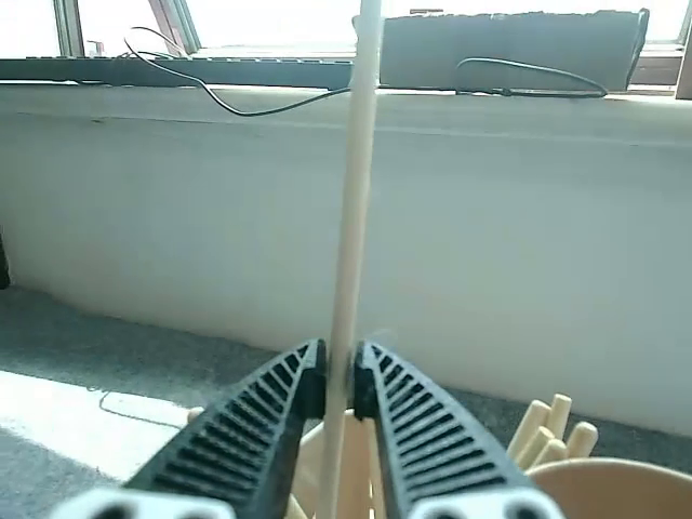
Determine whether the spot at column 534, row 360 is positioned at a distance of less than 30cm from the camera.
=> no
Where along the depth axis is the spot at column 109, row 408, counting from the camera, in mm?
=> Roughly 441mm from the viewpoint.
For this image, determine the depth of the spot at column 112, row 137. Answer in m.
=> About 0.548m from the camera.
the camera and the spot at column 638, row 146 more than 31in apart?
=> no
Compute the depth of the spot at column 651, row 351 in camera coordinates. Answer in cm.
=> Its depth is about 41.9cm.
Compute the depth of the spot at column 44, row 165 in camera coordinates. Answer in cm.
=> Estimated at 59.9cm.
